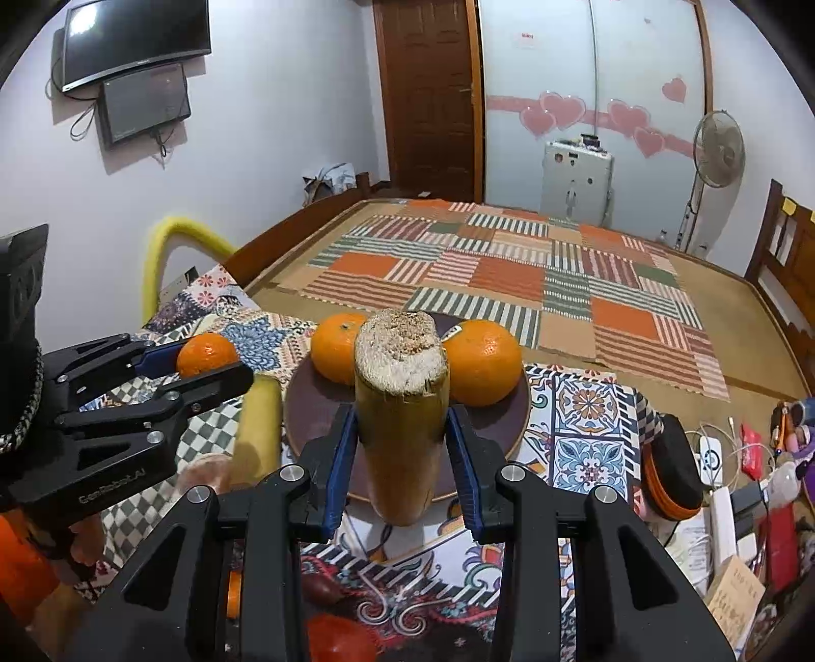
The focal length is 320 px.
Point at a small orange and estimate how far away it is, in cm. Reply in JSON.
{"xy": [485, 361], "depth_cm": 20.9}
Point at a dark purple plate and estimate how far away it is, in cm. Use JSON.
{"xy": [312, 403], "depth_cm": 25.1}
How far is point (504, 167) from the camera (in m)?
1.71
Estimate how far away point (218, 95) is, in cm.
97.6
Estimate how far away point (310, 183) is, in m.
1.76
